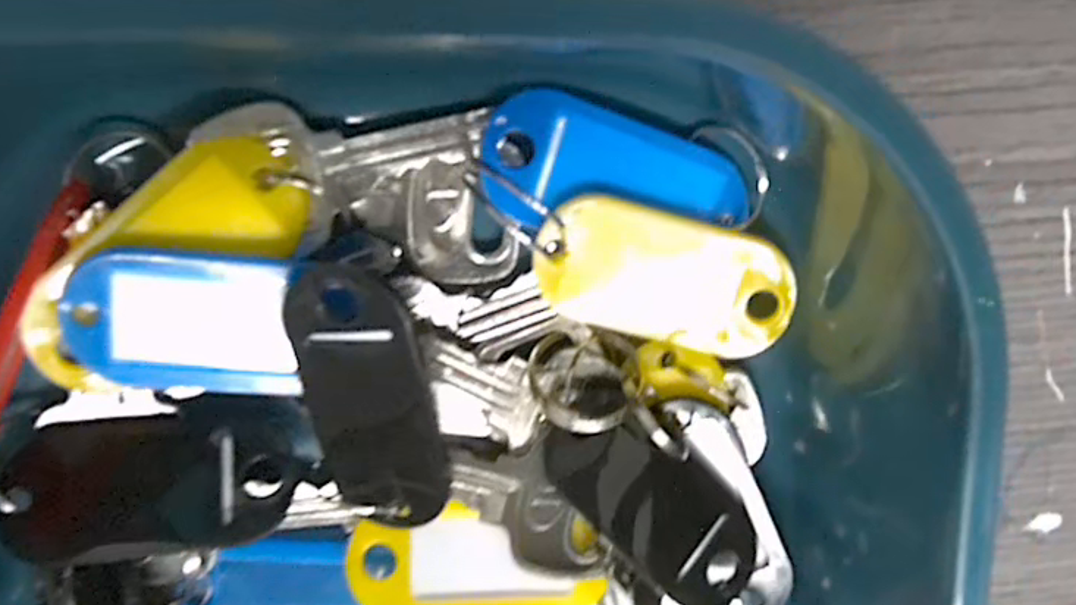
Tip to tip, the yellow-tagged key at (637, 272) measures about 4.7cm.
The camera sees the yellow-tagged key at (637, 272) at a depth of 16.7cm.
